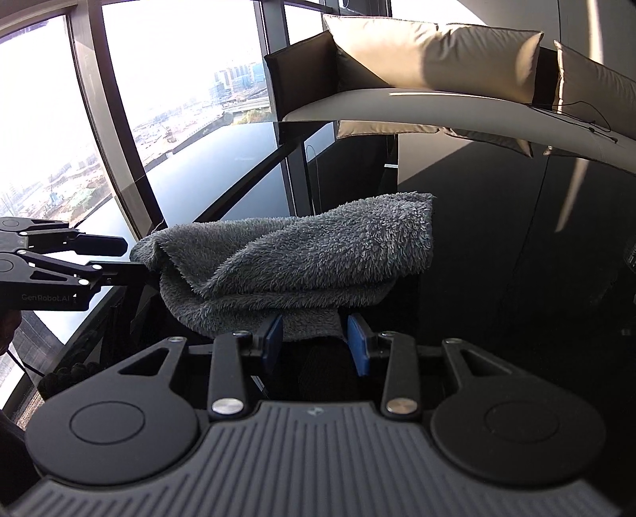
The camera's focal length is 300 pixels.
The surface at (152,101) to the surface at (393,300), how far?
[A] 4.192 m
[B] 1.510 m
[C] 6.986 m
[D] 2.516 m
-> B
Give me the range from the camera to the surface at (433,94).
[A] 1.838 m
[B] 0.888 m
-> B
distance from the surface at (204,50) to the surface at (240,70)?
[A] 0.405 m
[B] 0.198 m
-> A
Would the surface at (181,243) be farther from the viewpoint than the surface at (152,101)?
[A] Yes
[B] No
-> B
